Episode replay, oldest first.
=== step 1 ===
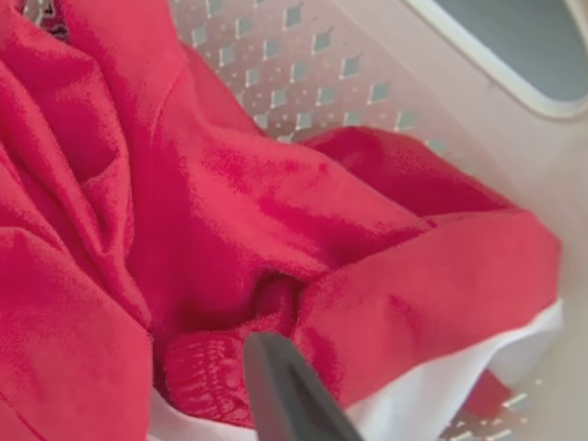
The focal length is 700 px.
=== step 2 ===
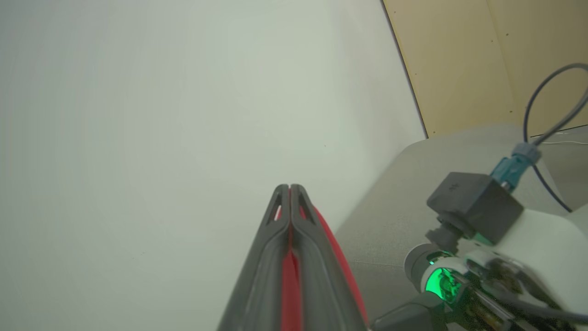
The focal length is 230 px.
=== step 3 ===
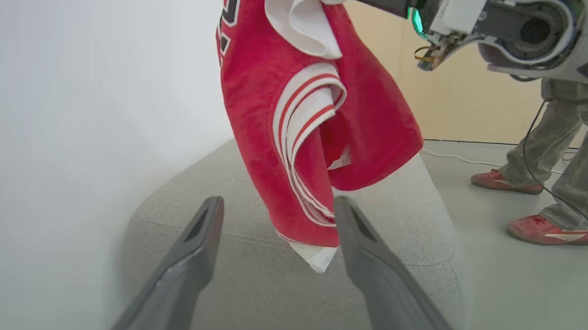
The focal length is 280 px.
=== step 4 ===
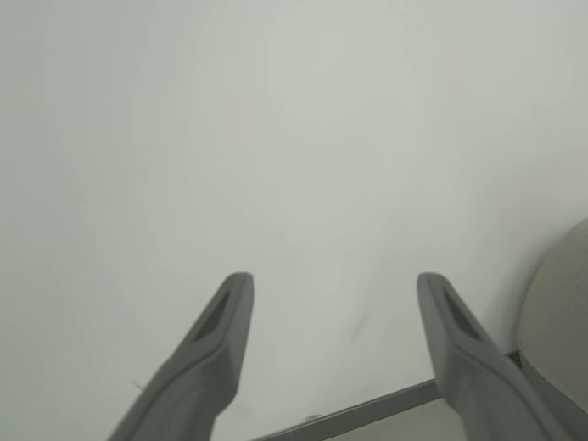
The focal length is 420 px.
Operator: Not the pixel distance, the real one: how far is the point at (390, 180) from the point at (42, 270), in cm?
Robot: The Euclidean distance from the point at (390, 180) to the point at (42, 270) measures 35 centimeters.
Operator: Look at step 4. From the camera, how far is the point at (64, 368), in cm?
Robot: Along the camera's viewing axis, the point at (64, 368) is 44 centimeters out.
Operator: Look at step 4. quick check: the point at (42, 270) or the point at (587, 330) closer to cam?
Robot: Between the point at (42, 270) and the point at (587, 330), the one more in the foreground is the point at (42, 270).
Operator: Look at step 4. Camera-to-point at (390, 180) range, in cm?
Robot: The estimated depth of the point at (390, 180) from the camera is 46 centimeters.
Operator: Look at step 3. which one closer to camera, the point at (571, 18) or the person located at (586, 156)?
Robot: Between the person located at (586, 156) and the point at (571, 18), the nearer to the camera turns out to be the point at (571, 18).
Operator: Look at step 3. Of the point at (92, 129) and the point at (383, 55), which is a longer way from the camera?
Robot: Ranking the point at (92, 129) and the point at (383, 55) by depth, the farther comes out as the point at (383, 55).
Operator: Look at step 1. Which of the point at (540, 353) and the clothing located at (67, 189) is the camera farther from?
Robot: Between the clothing located at (67, 189) and the point at (540, 353), the one that lies farther from the camera is the point at (540, 353).
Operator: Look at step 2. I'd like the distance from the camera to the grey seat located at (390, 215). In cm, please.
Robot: The grey seat located at (390, 215) appears at a camera distance of 69 centimeters.
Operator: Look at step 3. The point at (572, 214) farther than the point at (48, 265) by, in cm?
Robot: The depth of the point at (572, 214) exceeds that of the point at (48, 265) by 43 centimeters.
